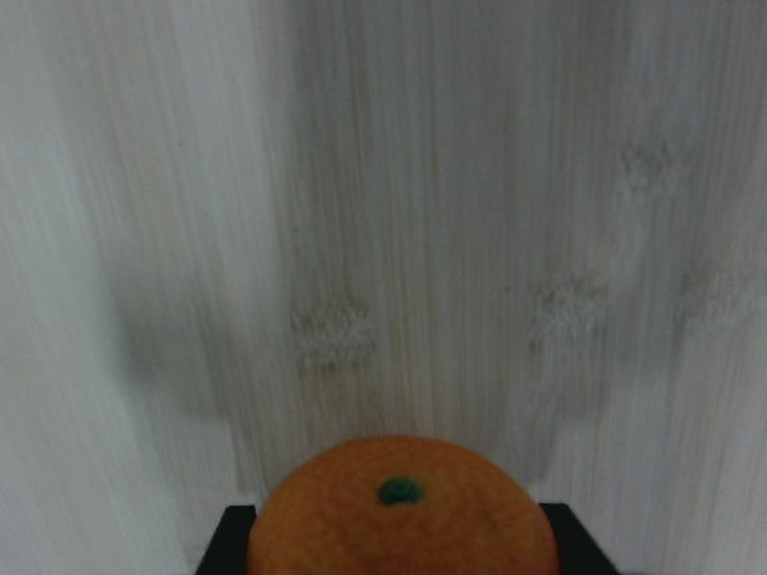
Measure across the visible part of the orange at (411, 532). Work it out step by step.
Actual size: about 6.1 cm
Endpoints: (251, 532), (551, 532)
Size in pixels = 551 - 251 = 300 px
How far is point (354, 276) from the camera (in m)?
0.14
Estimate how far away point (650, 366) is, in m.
0.16
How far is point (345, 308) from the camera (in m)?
0.14
